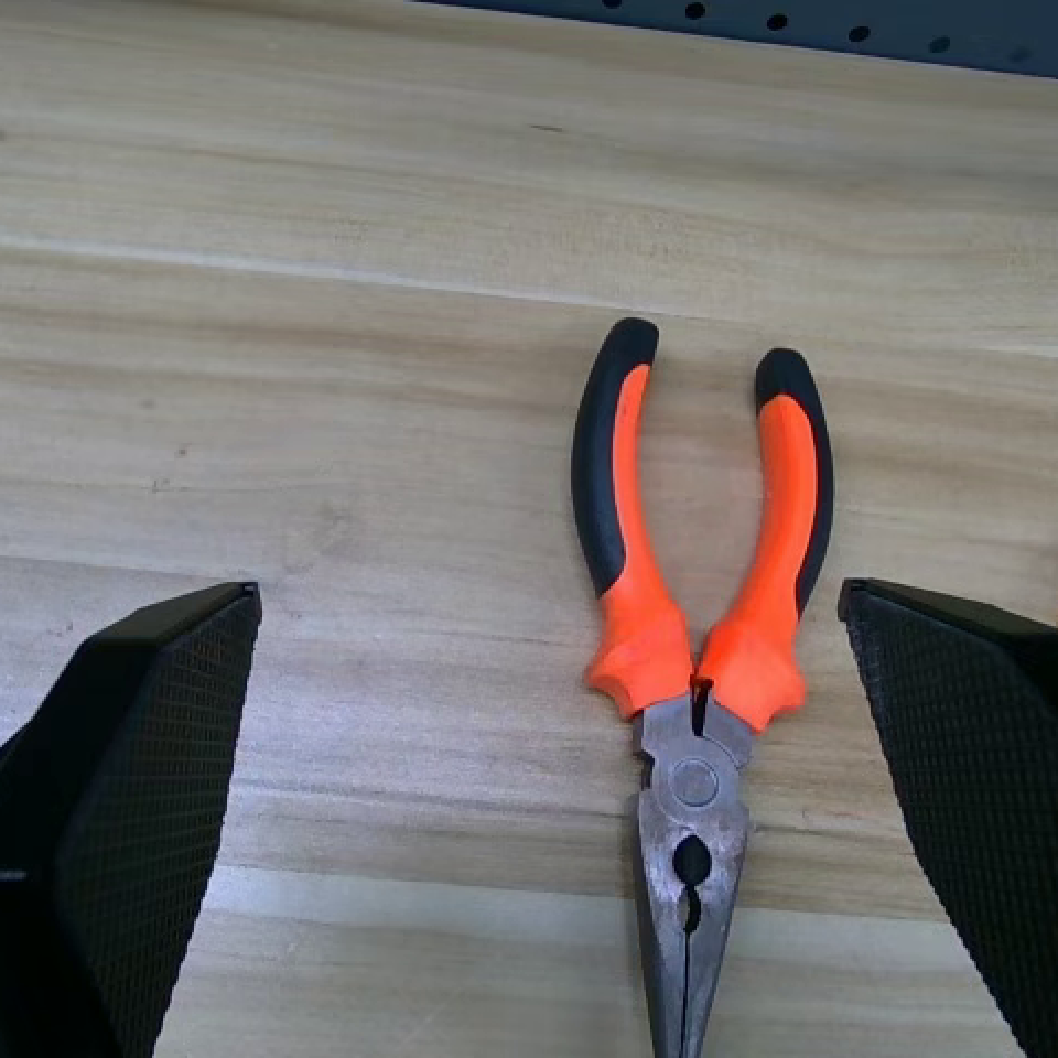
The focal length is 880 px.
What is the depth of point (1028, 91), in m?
0.280
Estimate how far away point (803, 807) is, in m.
0.192
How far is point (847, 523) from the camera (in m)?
0.218
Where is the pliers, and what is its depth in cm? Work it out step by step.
Position in the image: (697, 717)
Opposite edges: (596, 688), (805, 688)
Apparent size = 805 − 596 = 209 px
Real size ≈ 4.5 cm
Depth = focal length × real size / apparent size = 880 × 4.5 / 209 = 18.9 cm
